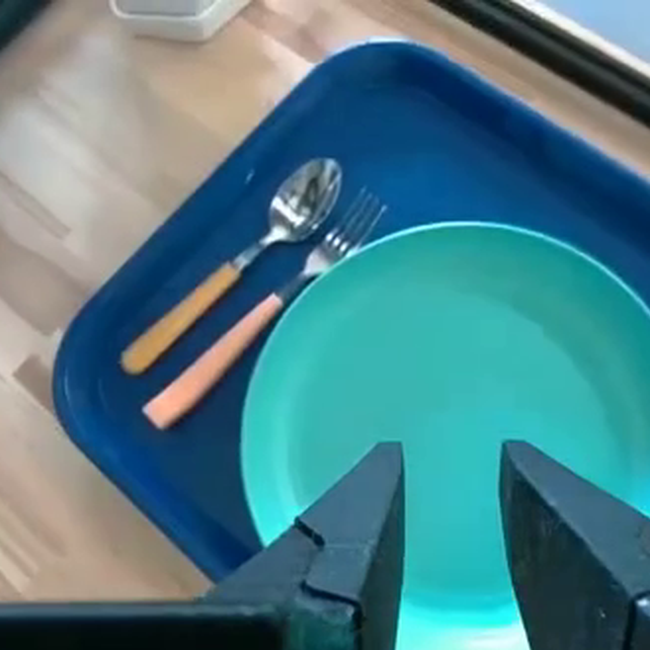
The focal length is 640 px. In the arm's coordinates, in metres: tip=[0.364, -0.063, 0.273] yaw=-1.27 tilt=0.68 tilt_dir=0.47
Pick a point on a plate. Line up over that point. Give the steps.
Plate: pixel (471, 342)
Spot straight below the gripper: (482, 533)
Error right in the picture ≈ -0.002 m
Error up in the picture ≈ 0.115 m
Picture right, in the arm's axes = (cos(yaw), sin(yaw)) = (cos(-1.27), sin(-1.27)) = (0.296, -0.955)
Picture up, in the arm's axes = (-sin(yaw), cos(yaw)) = (0.955, 0.296)
Move = error right · picture right + error up · picture up = -0.002 · (0.296, -0.955) + 0.115 · (0.955, 0.296) = (0.109, 0.036) m
New position = tip + move = (0.364, -0.063) + (0.109, 0.036) = (0.473, -0.027) m
Distance to move = √(0.109² + 0.036²) = 0.115 m
Lined up already (within 0.02 m)? 0.115 ≥ 0.02, so no
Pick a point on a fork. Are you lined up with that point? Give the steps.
Fork: pixel (216, 362)
Spot straight below the gripper: (482, 533)
Error right in the picture ≈ -0.165 m
Error up in the picture ≈ 0.107 m
Picture right, in the arm's axes = (cos(yaw), sin(yaw)) = (cos(-1.27), sin(-1.27)) = (0.296, -0.955)
Picture up, in the arm's axes = (-sin(yaw), cos(yaw)) = (0.955, 0.296)
Move = error right · picture right + error up · picture up = -0.165 · (0.296, -0.955) + 0.107 · (0.955, 0.296) = (0.053, 0.189) m
New position = tip + move = (0.364, -0.063) + (0.053, 0.189) = (0.417, 0.126) m
Distance to move = √(0.053² + 0.189²) = 0.196 m
Lined up (within 0.02 m)? 0.196 ≥ 0.02, so no
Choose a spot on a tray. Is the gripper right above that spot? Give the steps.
Tray: pixel (435, 139)
Spot straight below the gripper: (482, 533)
Error right in the picture ≈ -0.021 m
Error up in the picture ≈ 0.267 m
Picture right, in the arm's axes = (cos(yaw), sin(yaw)) = (cos(-1.27), sin(-1.27)) = (0.296, -0.955)
Picture up, in the arm's axes = (-sin(yaw), cos(yaw)) = (0.955, 0.296)
Move = error right · picture right + error up · picture up = -0.021 · (0.296, -0.955) + 0.267 · (0.955, 0.296) = (0.249, 0.099) m
New position = tip + move = (0.364, -0.063) + (0.249, 0.099) = (0.613, 0.036) m
Distance to move = √(0.249² + 0.099²) = 0.268 m
Lined up (within 0.02 m)? 0.268 ≥ 0.02, so no
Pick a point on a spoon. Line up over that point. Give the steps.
Spoon: pixel (303, 200)
Spot straight below the gripper: (482, 533)
Error right in the picture ≈ -0.111 m
Error up in the picture ≈ 0.219 m
Picture right, in the arm's axes = (cos(yaw), sin(yaw)) = (cos(-1.27), sin(-1.27)) = (0.296, -0.955)
Picture up, in the arm's axes = (-sin(yaw), cos(yaw)) = (0.955, 0.296)
Move = error right · picture right + error up · picture up = -0.111 · (0.296, -0.955) + 0.219 · (0.955, 0.296) = (0.176, 0.171) m
New position = tip + move = (0.364, -0.063) + (0.176, 0.171) = (0.540, 0.108) m
Distance to move = √(0.176² + 0.171²) = 0.245 m
Lined up already (within 0.02 m)? 0.245 ≥ 0.02, so no
